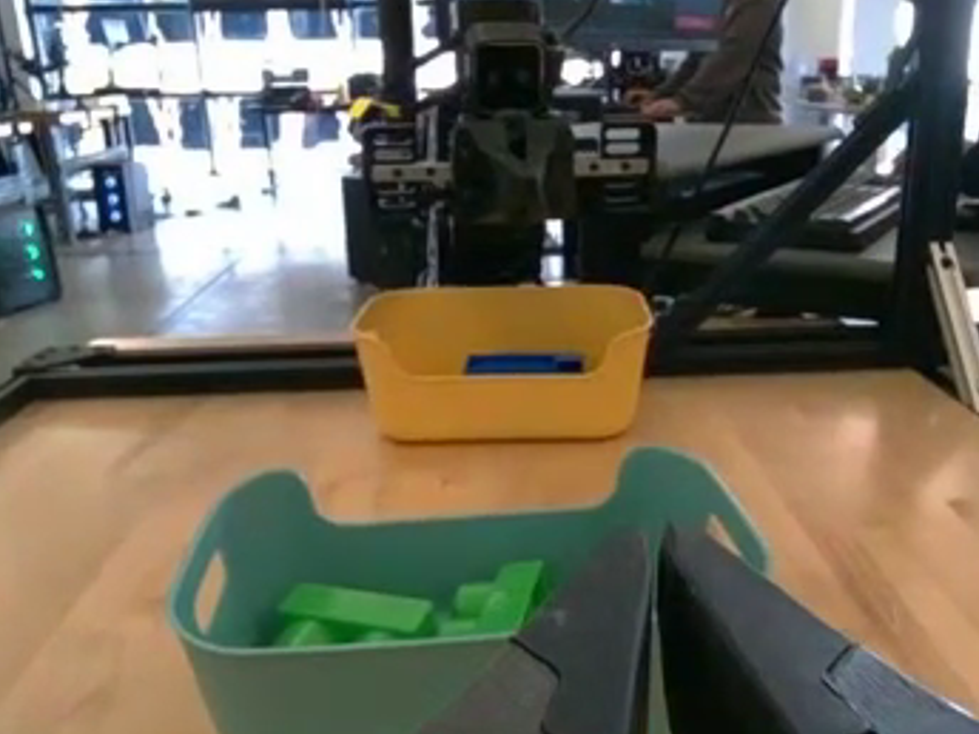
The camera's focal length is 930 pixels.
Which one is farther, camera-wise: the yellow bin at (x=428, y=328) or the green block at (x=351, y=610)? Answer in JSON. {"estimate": "yellow bin"}
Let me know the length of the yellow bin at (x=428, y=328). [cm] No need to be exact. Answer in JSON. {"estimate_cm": 19}
